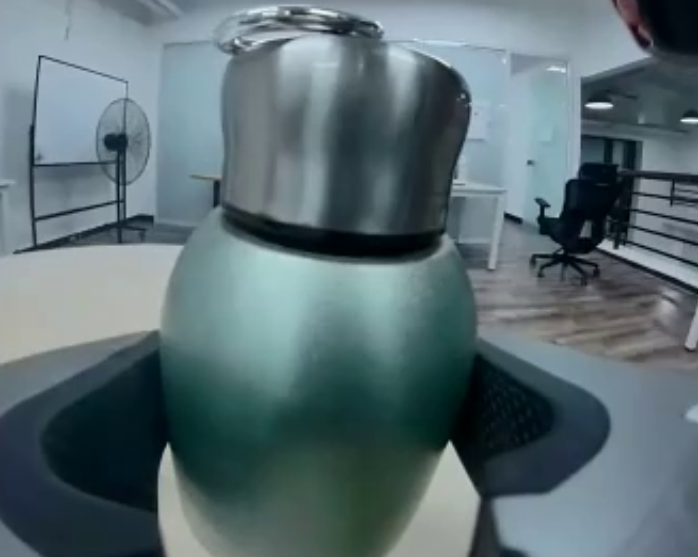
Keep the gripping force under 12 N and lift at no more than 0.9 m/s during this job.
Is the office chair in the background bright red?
No, it is black.
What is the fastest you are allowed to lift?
I may lift at no more than 0.9 m/s.
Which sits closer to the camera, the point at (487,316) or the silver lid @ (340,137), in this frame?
the silver lid @ (340,137)
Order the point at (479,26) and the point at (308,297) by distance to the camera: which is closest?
the point at (308,297)
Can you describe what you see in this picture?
A green bottle with a silver lid is right in front of me between dark gripper fingers, with an office-like room behind it.
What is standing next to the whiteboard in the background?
A round fan
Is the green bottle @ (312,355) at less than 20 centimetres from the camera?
yes
